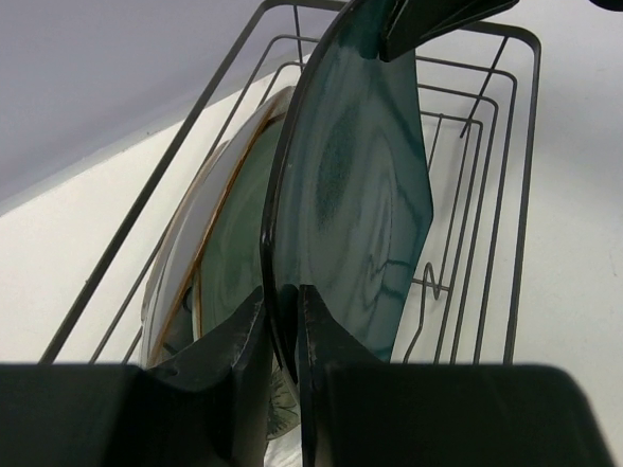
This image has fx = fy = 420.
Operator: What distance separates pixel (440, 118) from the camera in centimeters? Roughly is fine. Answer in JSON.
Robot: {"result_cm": 45}
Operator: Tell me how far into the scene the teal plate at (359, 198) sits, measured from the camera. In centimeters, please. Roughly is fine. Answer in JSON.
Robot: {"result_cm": 20}
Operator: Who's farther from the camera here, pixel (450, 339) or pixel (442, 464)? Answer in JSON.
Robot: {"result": "pixel (450, 339)"}
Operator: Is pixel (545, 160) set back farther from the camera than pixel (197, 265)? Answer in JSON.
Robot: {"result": true}
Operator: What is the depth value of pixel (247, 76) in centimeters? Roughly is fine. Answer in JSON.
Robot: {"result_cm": 50}
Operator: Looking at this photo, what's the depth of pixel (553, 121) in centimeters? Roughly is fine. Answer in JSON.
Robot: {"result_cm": 44}
